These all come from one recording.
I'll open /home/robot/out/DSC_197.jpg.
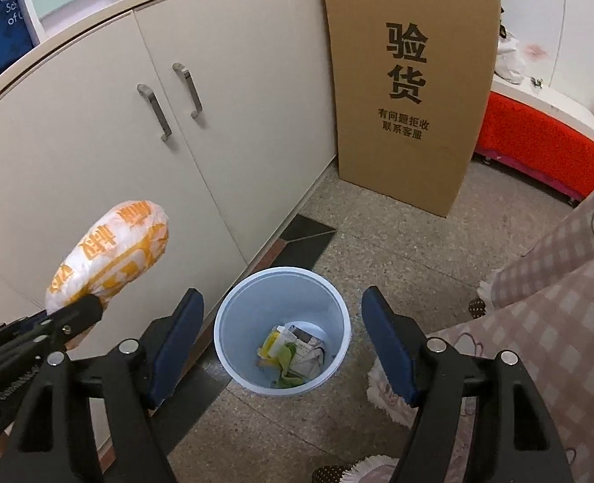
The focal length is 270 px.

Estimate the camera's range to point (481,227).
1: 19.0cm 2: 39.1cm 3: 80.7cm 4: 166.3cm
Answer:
3
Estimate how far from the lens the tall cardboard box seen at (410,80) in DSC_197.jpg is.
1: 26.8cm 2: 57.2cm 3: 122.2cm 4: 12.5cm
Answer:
2
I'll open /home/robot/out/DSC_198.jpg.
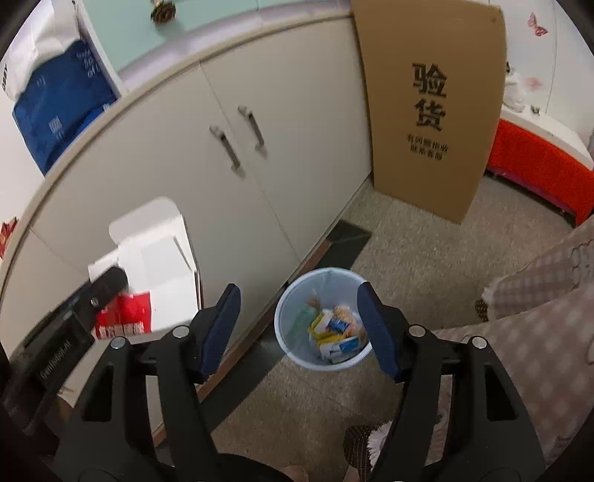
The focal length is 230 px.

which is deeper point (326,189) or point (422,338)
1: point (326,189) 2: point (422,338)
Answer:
1
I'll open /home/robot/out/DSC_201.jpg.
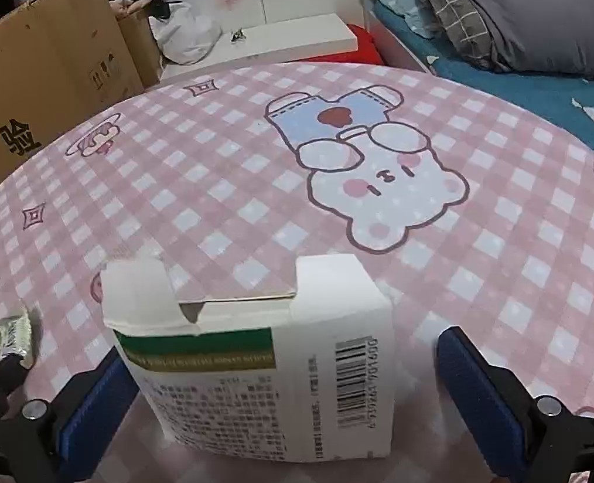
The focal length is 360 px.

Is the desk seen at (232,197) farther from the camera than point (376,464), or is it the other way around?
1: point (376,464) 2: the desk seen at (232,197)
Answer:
2
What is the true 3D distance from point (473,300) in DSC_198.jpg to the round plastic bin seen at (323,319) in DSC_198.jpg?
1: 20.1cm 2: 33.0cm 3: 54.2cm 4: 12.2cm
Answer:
3
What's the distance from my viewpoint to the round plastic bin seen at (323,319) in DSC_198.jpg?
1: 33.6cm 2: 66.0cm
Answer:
2
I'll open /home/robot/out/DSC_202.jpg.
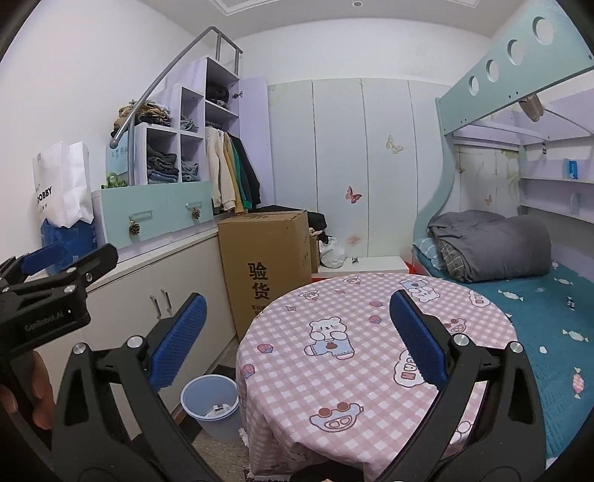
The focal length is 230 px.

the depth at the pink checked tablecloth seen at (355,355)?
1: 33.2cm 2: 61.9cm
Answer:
1
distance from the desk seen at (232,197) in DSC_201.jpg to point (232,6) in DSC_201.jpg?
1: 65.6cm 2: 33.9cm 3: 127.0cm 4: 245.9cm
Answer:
3
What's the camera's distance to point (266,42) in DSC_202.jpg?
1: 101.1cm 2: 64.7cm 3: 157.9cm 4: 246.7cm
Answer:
3
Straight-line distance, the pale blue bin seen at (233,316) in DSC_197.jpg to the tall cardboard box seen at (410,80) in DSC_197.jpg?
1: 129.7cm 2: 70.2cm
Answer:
2
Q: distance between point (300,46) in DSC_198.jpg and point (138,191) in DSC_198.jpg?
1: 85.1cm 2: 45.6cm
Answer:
2
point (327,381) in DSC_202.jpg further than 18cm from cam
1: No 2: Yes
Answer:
2
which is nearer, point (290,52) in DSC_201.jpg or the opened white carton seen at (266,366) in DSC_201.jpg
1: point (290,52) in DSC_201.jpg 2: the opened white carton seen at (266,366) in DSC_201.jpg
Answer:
2
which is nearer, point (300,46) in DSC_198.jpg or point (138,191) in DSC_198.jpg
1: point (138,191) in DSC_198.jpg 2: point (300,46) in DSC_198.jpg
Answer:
1
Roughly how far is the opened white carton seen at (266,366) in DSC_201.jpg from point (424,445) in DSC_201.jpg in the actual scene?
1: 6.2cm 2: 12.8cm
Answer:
1
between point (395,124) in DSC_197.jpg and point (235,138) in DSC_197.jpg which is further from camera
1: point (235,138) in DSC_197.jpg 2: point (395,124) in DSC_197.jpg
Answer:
2
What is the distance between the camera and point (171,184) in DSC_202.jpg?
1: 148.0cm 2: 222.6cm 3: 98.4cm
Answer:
3
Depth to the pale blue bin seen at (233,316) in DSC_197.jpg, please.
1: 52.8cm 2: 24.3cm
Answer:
1
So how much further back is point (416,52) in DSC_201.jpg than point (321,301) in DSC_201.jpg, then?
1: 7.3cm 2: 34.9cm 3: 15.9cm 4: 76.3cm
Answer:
4
